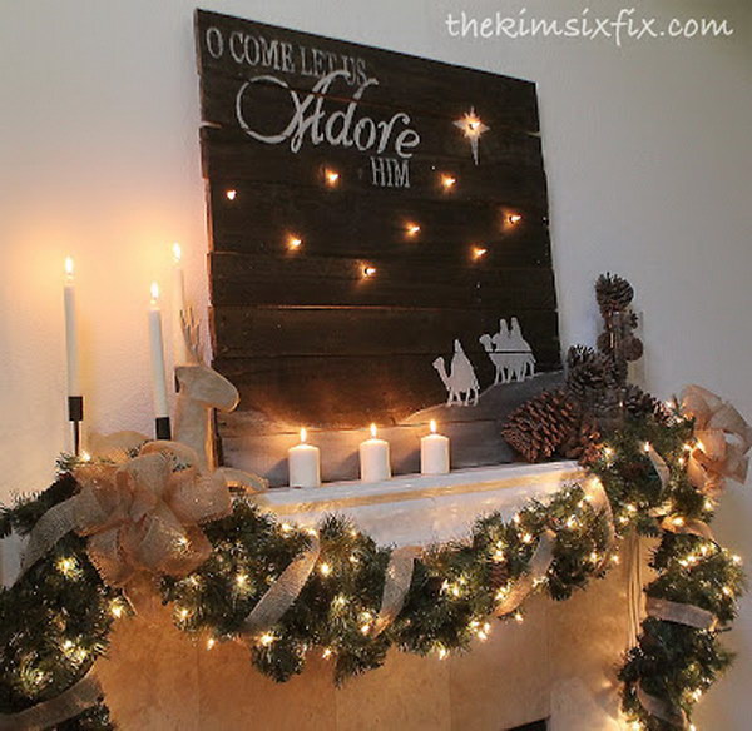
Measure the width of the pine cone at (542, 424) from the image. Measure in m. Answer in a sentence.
The true width of the pine cone at (542, 424) is 0.12 m.

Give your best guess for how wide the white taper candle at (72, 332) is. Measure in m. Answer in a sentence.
From the image, the width of the white taper candle at (72, 332) is estimated at 0.02 m.

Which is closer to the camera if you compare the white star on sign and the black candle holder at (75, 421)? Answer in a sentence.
When the white star on sign and the black candle holder at (75, 421) are compared by distance to the camera, the closer is the black candle holder.

